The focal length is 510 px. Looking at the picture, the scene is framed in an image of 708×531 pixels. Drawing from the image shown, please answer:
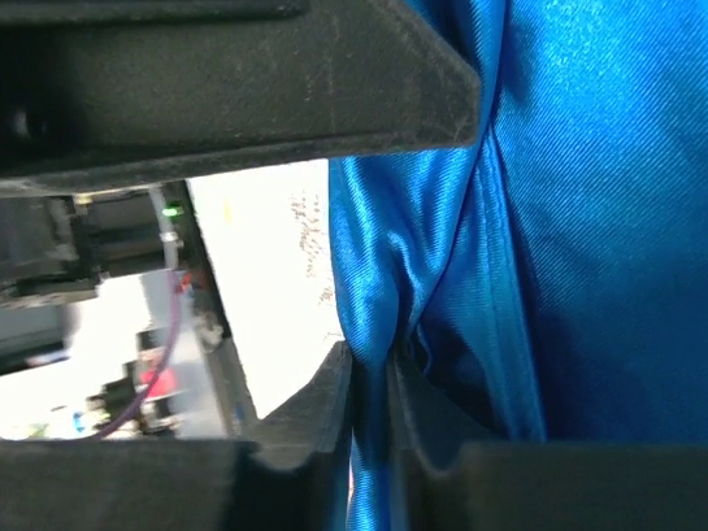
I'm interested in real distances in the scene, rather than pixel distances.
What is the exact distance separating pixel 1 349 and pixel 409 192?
222.8 centimetres

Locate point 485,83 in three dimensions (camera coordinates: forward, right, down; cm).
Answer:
(9.7, 2.5, -3.5)

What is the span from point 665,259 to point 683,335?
13mm

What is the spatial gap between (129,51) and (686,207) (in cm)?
8.8

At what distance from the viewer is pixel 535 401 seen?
10.2cm

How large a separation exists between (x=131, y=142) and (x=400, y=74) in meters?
0.04

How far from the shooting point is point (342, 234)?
131 mm

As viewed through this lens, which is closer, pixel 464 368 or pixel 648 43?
pixel 648 43

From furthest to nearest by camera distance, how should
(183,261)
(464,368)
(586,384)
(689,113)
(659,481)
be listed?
(183,261) → (464,368) → (586,384) → (689,113) → (659,481)

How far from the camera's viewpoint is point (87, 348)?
2.01m

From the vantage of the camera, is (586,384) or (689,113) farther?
(586,384)

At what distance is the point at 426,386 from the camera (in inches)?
4.07

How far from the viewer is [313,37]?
0.269 ft

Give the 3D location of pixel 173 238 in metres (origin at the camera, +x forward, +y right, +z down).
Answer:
(0.373, -0.129, -0.019)

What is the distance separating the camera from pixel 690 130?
0.07m

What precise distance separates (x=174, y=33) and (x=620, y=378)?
0.308ft

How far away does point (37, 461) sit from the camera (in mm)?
34

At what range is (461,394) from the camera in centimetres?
11.8

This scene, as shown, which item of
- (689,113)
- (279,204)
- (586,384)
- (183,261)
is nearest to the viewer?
(689,113)

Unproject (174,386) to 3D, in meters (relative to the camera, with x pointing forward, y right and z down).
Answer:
(0.670, -0.234, 0.158)

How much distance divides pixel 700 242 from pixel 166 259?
14.15 inches

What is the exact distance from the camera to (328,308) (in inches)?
7.87

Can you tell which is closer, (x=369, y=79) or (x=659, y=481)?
(x=659, y=481)
